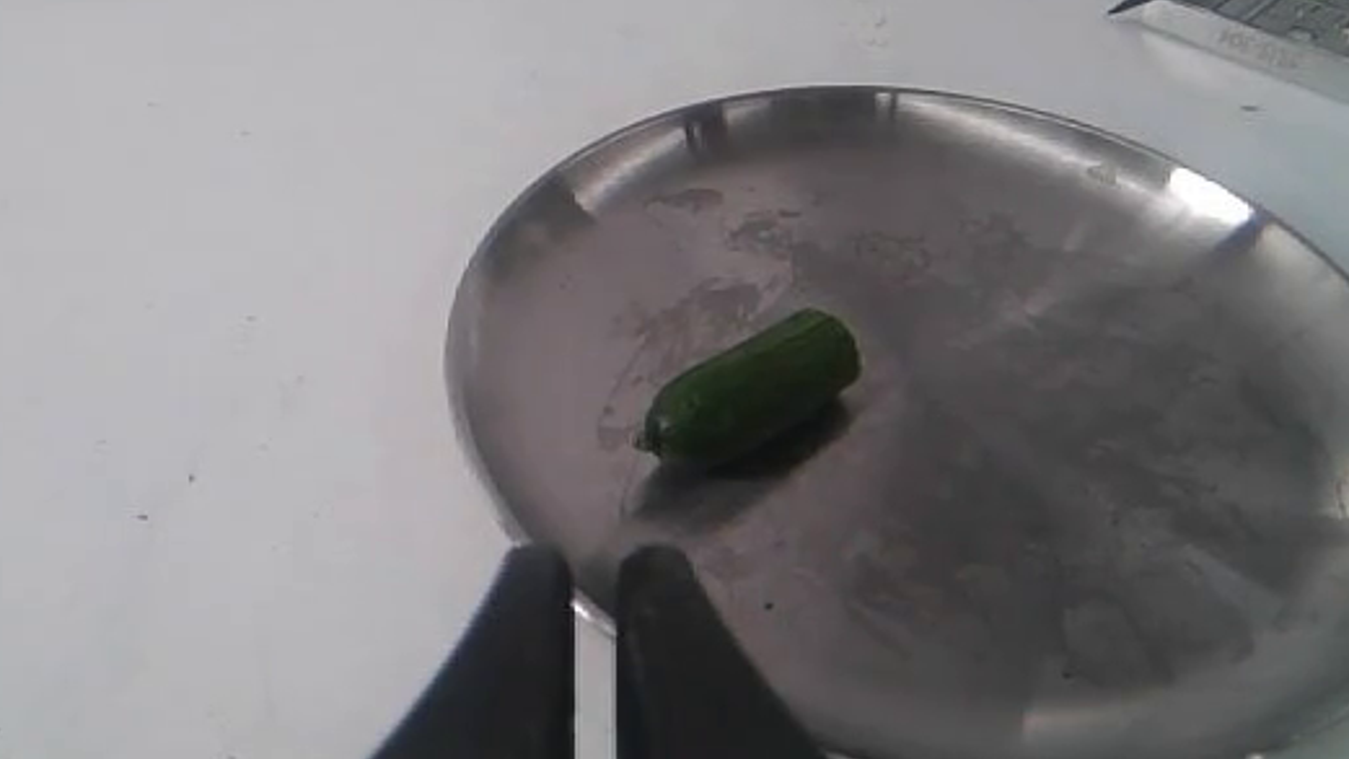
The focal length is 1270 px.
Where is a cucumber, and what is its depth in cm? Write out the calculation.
Pixel: (770, 382)
Edge pixels: (723, 353), (771, 439)
Size in the image = √((771 - 723)² + (439 - 353)²) = 98 px
True size ≈ 2.5 cm
Depth = focal length × true size / size in the image = 1270 × 2.5 / 98 = 32.4 cm
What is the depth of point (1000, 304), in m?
0.37
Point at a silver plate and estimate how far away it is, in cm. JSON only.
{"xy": [1091, 537], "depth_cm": 30.5}
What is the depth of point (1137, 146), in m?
0.41
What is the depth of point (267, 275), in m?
0.38
